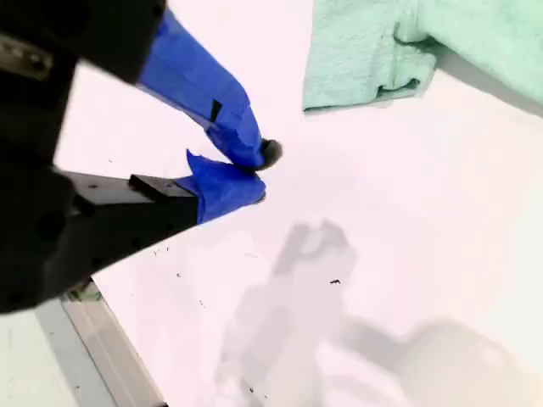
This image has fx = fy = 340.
(1) What is the true 3D distance from the tshirt sleeve near (365,67) to pixel (516,208)?
Solution: 7.4 cm
(2) How far is the tshirt sleeve near (365,67) from where the picture was taken?
Solution: 13.1 cm
(3) Could you tell me how far apart pixel (459,270) and pixel (407,384) really are?
Solution: 4.5 cm
(4) the depth at pixel (506,193)?
Solution: 10.7 cm
(5) What is the depth value of pixel (516,208)?
Solution: 10.6 cm
(6) Who is nearer to the camera, pixel (349,252) or pixel (504,226)?
Solution: pixel (504,226)
